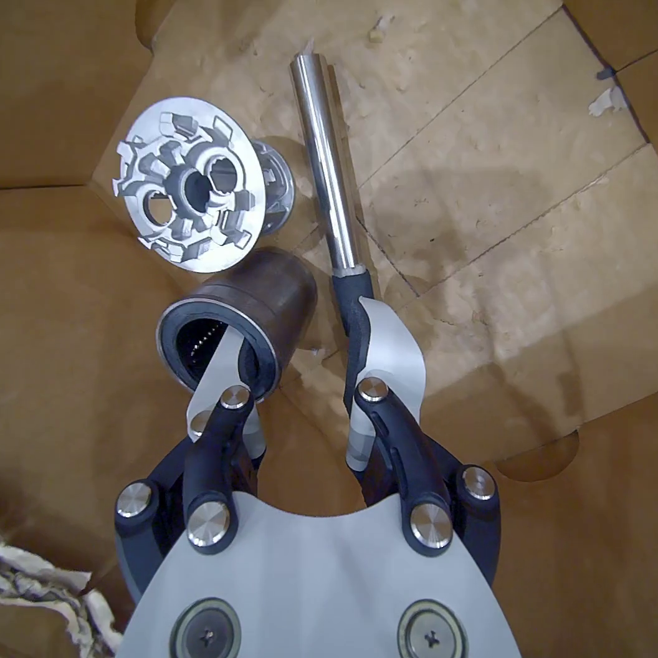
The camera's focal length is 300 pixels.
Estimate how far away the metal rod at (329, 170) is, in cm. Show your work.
Physical span ≈ 9.0 cm
Edges: (306, 53), (351, 274)
Span in the image = √((351 - 306)² + (274 - 53)²) = 226 px
Distance from the camera = focal length × physical span / span in the image = 300 × 9.0 / 226 = 11.9 cm
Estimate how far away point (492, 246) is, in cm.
13.6
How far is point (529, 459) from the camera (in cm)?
17.2
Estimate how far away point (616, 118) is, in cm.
10.6
